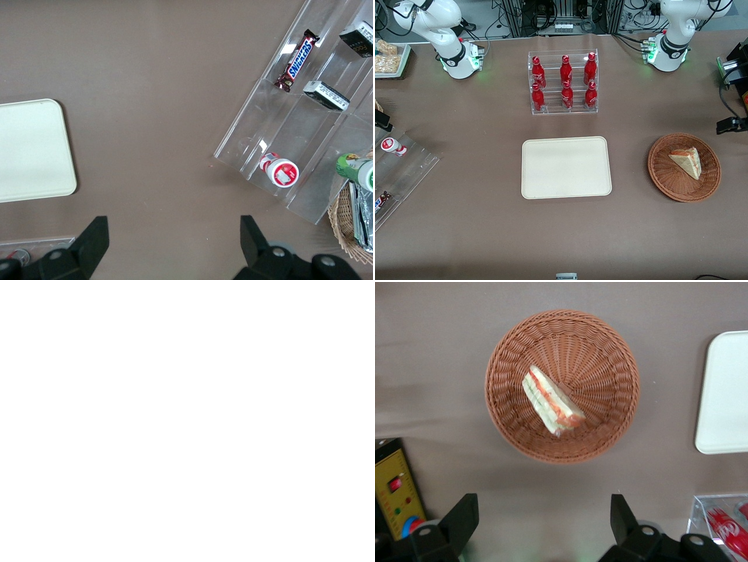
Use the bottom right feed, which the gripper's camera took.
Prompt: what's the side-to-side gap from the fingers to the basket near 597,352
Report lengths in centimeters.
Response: 8.2 centimetres to the right.

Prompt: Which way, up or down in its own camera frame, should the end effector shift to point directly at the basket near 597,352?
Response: Move the hand up.

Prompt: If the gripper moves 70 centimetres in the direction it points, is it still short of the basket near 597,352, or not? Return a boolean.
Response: False

